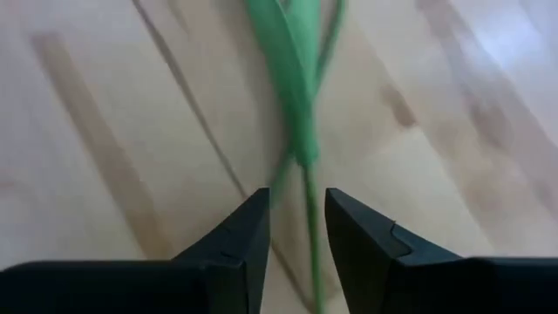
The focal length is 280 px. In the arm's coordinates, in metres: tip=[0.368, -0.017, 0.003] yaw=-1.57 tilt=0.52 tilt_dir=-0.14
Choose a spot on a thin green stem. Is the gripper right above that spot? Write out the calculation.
Thin green stem: at (310, 209)
Where the gripper would land: (300, 203)
Offset right in the image ~ 0.004 m
Offset up in the image ~ -0.003 m
Image right, in the arm's axes = (cos(yaw), sin(yaw)) = (cos(-1.57), sin(-1.57)) = (0.001, -1.000)
Image up, in the arm's axes = (-sin(yaw), cos(yaw)) = (1.000, 0.001)
Move = offset right * image right + offset up * image up = 0.004 * (0.001, -1.000) + (-0.003) * (1.000, 0.001) = (-0.003, -0.004) m
Goal = tip + move = (0.368, -0.017) + (-0.003, -0.004) = (0.365, -0.021) m
Length of the move = sqrt((-0.003)**2 + (-0.004)**2) = 0.005 m
Lined up (within 0.02 m)? 0.005 < 0.02, so yes
